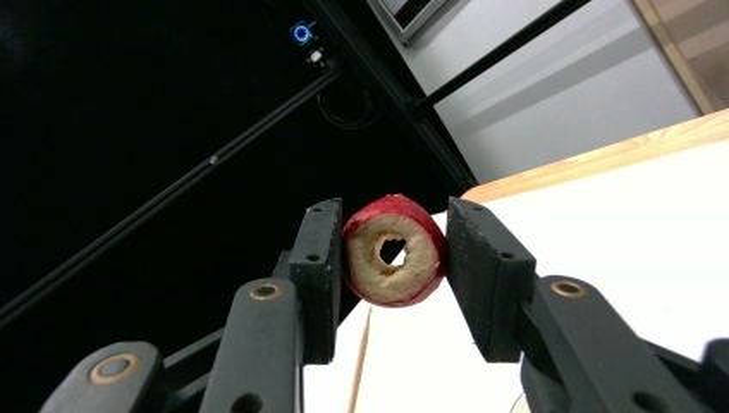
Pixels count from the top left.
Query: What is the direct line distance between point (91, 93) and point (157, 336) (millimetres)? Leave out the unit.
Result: 699
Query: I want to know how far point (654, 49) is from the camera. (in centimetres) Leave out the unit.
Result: 111
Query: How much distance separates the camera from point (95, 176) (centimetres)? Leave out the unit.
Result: 102
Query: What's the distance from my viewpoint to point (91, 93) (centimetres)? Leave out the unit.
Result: 102
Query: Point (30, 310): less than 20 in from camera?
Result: No
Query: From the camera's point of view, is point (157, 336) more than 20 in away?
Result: Yes
